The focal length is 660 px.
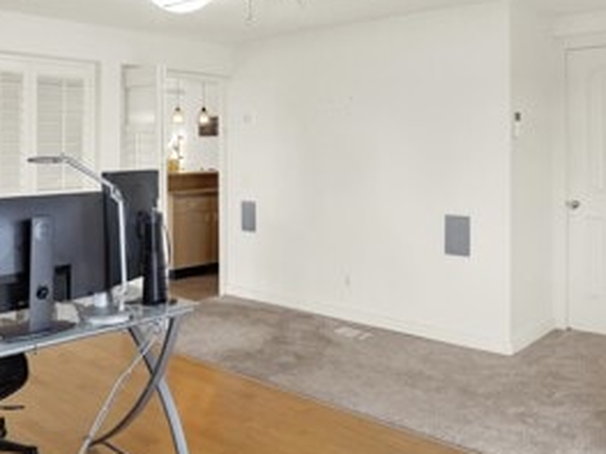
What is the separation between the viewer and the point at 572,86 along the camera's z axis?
5.10 m

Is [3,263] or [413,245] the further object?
[413,245]

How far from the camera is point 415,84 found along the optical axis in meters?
4.90

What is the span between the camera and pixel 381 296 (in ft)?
17.4

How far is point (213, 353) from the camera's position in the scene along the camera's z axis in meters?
4.62

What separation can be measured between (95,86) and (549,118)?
3537mm

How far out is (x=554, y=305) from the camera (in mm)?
5288

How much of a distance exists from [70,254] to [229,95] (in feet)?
13.1

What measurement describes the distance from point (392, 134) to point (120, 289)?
299 centimetres

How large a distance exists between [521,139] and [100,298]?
3.28 meters

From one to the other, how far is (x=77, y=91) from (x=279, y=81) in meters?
1.74

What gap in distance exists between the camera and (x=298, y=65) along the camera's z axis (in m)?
5.58

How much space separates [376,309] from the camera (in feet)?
17.5

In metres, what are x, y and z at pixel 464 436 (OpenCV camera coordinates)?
(0.77, 0.99, 3.37)

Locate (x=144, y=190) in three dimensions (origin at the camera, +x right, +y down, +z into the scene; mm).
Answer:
(-662, -159, 2700)

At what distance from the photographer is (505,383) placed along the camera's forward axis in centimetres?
410

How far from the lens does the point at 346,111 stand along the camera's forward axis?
5.31 meters

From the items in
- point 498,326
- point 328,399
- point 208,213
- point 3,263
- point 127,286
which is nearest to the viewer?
point 3,263

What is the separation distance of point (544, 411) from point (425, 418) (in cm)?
66

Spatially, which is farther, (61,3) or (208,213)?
(208,213)

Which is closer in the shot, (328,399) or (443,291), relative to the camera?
(328,399)

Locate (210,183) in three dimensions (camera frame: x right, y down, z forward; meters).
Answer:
(-1.05, -0.51, 7.40)

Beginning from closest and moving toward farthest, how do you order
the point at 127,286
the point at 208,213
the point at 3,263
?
1. the point at 3,263
2. the point at 127,286
3. the point at 208,213
